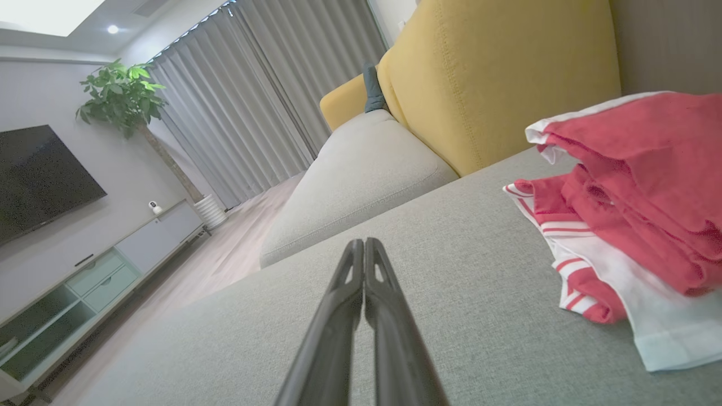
- Tell me whether the surface at (x=357, y=85) is closer to the camera than the surface at (x=540, y=240).
A: Yes B: No
- B
- Tell me whether the surface at (x=588, y=254) is closer to the camera than the surface at (x=284, y=25).
A: No B: Yes
- B
- Tell me whether the surface at (x=95, y=281) is closer to the camera than the surface at (x=100, y=102).
A: Yes B: No
- A
- camera to the surface at (x=133, y=276) distance pls
A: 461 centimetres B: 2128 centimetres C: 990 centimetres D: 215 centimetres
- D
